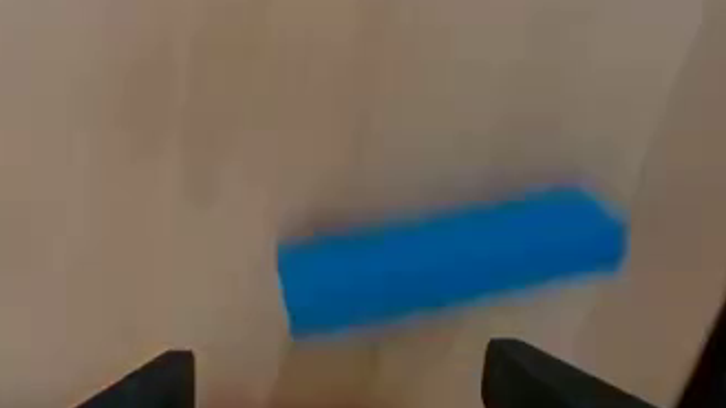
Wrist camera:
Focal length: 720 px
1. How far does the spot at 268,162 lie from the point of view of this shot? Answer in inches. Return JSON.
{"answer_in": 8.0}
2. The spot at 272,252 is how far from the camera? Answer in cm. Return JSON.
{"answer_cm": 21.2}
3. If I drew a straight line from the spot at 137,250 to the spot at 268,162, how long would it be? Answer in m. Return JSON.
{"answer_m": 0.046}
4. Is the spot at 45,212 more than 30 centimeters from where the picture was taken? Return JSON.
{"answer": false}
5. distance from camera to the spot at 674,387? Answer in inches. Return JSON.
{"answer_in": 10.3}
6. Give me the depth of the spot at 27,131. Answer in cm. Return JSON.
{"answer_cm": 18.4}
